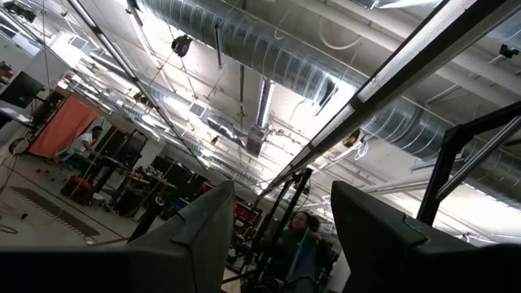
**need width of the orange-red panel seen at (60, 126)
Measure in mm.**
I'd estimate 589mm.

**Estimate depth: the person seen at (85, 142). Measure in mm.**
It's 5222mm away.

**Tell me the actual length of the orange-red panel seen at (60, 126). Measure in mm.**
I'd guess 1291mm.

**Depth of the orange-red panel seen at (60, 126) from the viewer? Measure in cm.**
It's 518.6cm away.

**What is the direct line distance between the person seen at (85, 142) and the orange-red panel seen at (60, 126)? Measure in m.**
Roughly 0.583m in a straight line.

